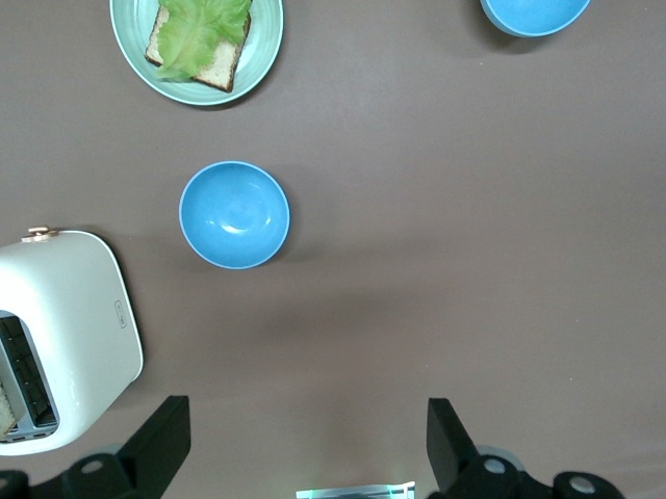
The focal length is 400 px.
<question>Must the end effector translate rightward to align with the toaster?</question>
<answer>no</answer>
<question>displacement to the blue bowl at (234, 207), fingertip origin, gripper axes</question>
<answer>left by 5.0in, up by 3.6in, forward by 15.1in</answer>
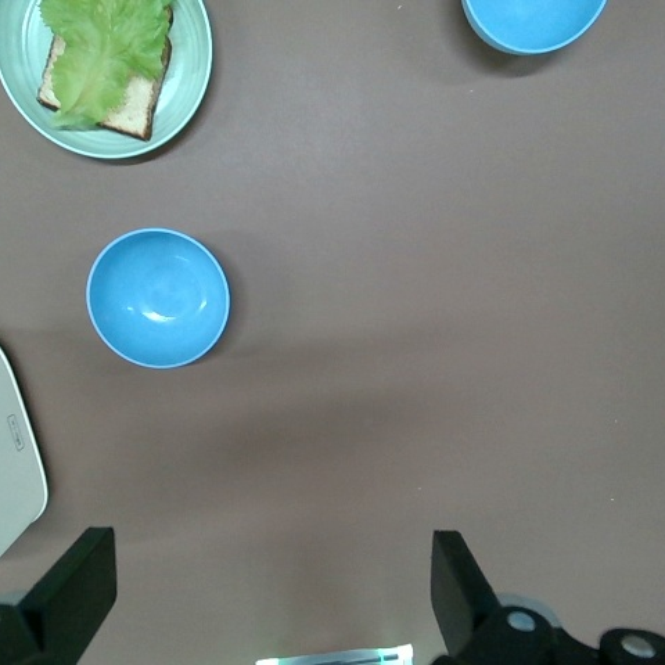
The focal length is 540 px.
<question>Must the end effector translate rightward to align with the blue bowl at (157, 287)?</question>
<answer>no</answer>
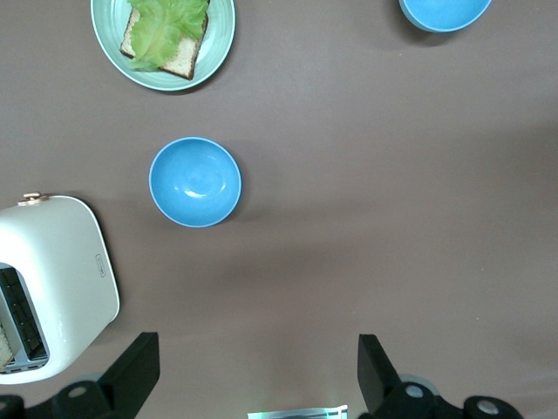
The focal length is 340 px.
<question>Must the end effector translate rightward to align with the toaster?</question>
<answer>no</answer>
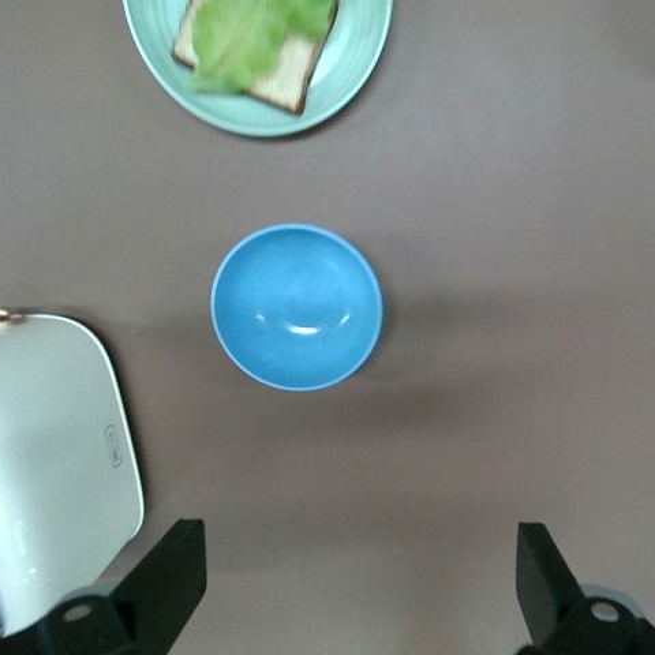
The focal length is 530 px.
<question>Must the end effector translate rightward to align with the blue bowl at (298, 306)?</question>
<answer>no</answer>
